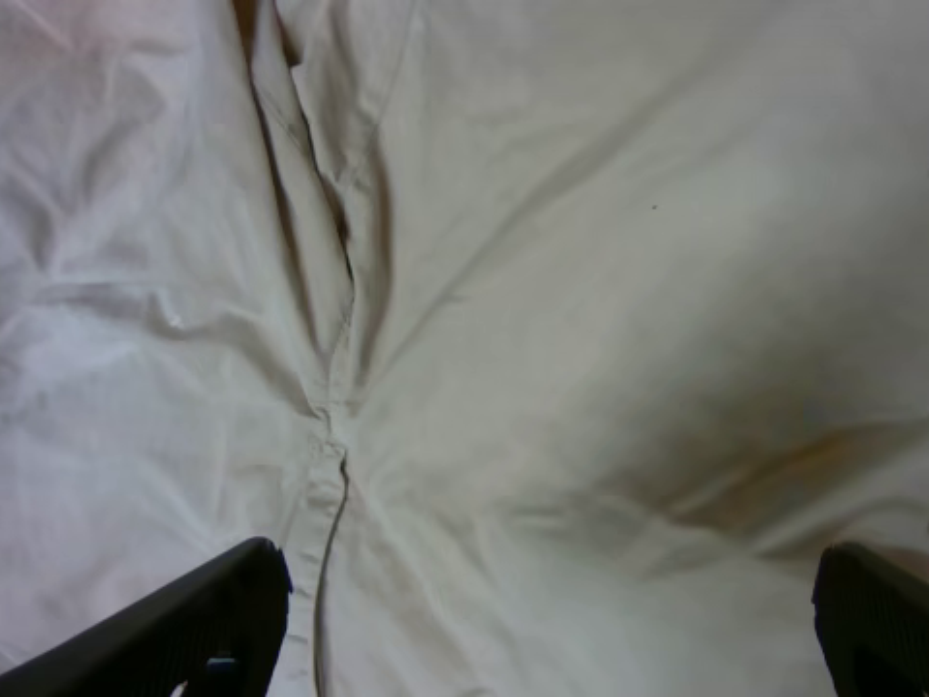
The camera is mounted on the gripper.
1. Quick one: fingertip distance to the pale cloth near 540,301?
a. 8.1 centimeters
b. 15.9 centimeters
b.
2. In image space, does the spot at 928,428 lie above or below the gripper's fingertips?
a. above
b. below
a.
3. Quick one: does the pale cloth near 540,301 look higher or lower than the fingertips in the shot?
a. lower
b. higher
b.
